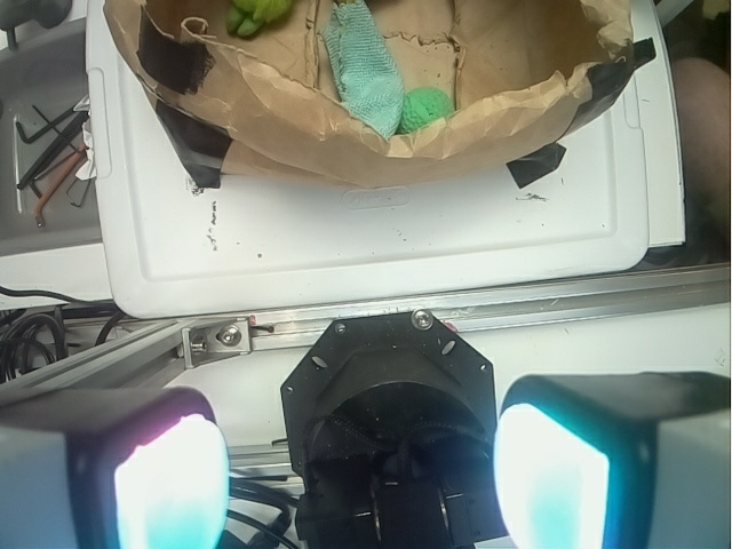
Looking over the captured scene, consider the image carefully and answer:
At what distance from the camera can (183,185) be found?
282 mm

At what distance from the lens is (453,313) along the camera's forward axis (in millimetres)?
276
